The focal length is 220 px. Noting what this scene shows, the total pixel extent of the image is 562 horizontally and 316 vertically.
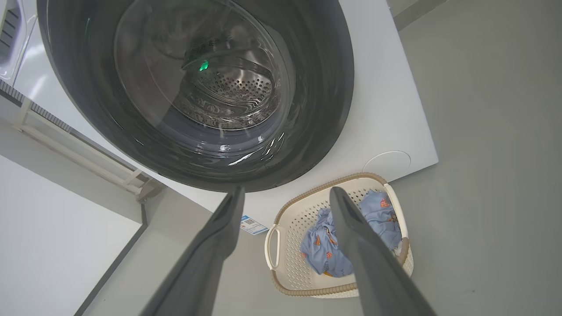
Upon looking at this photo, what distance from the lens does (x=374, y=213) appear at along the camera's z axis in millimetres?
427

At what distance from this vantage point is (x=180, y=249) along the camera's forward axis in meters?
1.075

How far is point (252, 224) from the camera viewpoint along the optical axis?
0.706 m

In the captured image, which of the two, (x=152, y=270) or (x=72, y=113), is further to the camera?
(x=152, y=270)

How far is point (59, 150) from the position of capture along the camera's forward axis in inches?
56.66

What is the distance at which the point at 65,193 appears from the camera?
124.8 cm

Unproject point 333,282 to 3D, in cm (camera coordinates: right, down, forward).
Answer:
(13.0, 26.1, 51.9)

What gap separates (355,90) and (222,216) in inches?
14.66

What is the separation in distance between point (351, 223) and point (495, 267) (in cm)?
47.1

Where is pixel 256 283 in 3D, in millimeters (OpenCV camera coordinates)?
(-73, 337, 665)

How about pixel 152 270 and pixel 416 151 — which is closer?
pixel 416 151

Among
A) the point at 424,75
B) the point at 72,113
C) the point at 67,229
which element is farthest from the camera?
the point at 67,229

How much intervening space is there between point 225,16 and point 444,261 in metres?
0.582

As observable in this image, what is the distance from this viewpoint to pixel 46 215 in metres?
1.243

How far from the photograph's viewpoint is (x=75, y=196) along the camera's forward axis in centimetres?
127.6

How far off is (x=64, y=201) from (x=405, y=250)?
1762 mm

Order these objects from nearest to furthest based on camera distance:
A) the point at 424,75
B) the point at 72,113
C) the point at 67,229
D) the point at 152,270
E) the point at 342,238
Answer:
the point at 342,238 → the point at 72,113 → the point at 424,75 → the point at 152,270 → the point at 67,229

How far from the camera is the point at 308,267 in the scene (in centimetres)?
56.9

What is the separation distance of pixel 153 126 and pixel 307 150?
12.51 inches

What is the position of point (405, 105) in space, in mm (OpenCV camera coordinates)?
(232, -130, 399)

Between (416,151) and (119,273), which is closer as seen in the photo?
(416,151)

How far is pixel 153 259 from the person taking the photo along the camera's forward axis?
1.213 meters

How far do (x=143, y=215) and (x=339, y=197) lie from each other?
1923mm
